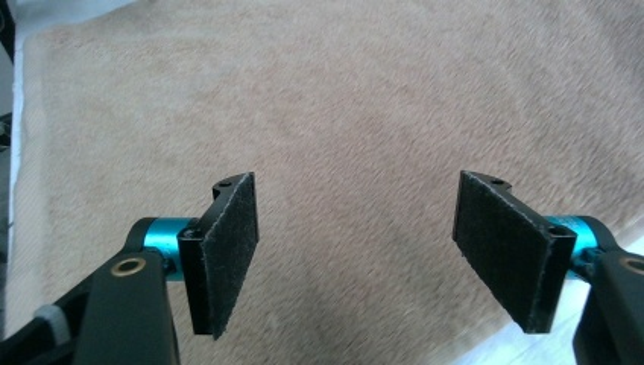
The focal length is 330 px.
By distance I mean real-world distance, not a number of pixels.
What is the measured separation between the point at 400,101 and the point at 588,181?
4.00 inches

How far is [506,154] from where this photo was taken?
0.17 m

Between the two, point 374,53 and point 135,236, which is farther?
point 374,53

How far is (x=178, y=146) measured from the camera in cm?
19.8

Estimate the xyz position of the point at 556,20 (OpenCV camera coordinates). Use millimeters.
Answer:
(151, -104, 210)

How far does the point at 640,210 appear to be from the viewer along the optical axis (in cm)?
14.4

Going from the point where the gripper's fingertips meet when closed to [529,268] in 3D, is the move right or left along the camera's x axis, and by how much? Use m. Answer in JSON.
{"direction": "right", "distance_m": 0.036}

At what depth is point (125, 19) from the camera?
0.961ft

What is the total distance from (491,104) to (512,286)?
0.459ft

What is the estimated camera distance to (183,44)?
0.26 meters

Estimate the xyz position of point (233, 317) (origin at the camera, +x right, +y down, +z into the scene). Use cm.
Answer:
(-3.7, 5.7, 13.9)

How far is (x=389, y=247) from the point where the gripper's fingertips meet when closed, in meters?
0.05

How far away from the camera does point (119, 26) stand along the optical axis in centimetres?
28.6

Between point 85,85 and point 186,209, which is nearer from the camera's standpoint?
point 186,209

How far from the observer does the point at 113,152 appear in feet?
0.66

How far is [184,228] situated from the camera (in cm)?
7.3

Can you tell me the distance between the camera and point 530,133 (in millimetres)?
173

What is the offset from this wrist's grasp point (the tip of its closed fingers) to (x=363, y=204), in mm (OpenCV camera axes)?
(12, 4, 48)

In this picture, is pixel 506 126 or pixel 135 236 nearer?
pixel 135 236

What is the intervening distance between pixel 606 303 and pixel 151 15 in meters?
0.35

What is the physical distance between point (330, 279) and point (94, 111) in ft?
0.66

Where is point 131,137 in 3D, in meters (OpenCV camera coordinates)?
(-0.120, -0.028, 0.207)

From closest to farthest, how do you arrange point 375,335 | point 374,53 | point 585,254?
point 585,254 → point 375,335 → point 374,53

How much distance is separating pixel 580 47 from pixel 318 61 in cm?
16.2

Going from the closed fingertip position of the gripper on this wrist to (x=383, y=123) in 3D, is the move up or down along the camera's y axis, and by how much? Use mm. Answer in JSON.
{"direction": "up", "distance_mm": 40}

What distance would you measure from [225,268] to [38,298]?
0.14 meters

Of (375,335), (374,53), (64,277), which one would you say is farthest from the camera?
(374,53)
